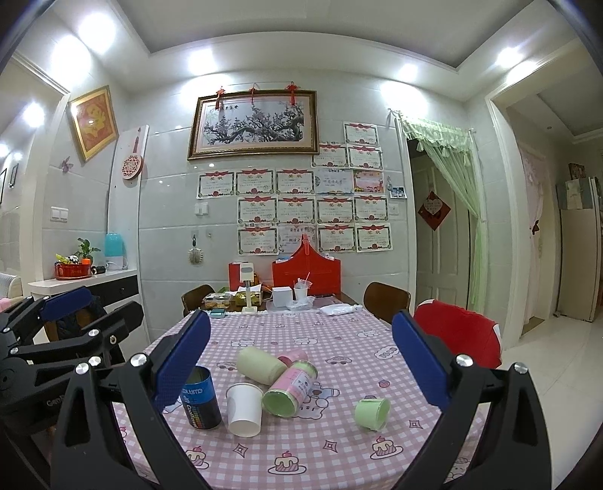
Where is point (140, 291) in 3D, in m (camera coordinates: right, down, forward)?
(-1.240, 0.356, 1.480)

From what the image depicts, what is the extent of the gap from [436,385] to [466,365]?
0.01 m

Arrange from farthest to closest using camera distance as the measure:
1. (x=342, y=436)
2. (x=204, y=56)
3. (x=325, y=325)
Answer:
(x=204, y=56) → (x=325, y=325) → (x=342, y=436)

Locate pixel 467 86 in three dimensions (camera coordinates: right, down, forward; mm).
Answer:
(1687, -1607, 1457)

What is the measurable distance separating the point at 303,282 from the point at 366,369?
0.70 m

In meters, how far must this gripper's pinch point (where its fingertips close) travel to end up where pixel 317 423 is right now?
0.35

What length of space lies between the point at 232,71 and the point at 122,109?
42.49 inches

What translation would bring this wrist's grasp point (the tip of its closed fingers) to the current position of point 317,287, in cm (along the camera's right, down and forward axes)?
(10.0, 21.1, 125.8)

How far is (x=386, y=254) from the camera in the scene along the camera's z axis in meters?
1.65

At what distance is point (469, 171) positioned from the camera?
5.526 ft

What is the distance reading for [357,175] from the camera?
5.317 feet

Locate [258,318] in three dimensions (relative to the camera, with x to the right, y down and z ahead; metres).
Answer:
(-0.181, 0.313, 0.962)

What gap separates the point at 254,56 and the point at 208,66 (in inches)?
15.68

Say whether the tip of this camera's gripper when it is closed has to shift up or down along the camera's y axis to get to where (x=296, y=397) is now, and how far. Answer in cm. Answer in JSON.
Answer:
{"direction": "down", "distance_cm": 23.3}

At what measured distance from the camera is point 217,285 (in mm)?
1545

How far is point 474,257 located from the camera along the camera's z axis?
1.84 m

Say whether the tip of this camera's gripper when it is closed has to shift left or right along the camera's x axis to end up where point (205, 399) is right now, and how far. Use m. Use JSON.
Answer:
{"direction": "left", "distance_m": 0.155}

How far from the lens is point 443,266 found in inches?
84.76

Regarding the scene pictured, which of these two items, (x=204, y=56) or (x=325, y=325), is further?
(x=204, y=56)

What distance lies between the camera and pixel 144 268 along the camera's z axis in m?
1.50

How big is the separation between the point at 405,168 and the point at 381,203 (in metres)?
0.38

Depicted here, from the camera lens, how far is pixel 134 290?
1.41 meters

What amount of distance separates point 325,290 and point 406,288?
2.380 ft

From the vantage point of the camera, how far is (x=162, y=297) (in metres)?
1.51

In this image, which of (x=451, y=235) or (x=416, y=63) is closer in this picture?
(x=416, y=63)

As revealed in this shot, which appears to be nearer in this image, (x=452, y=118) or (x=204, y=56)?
(x=204, y=56)

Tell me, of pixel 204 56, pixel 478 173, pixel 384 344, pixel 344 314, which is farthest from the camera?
pixel 478 173
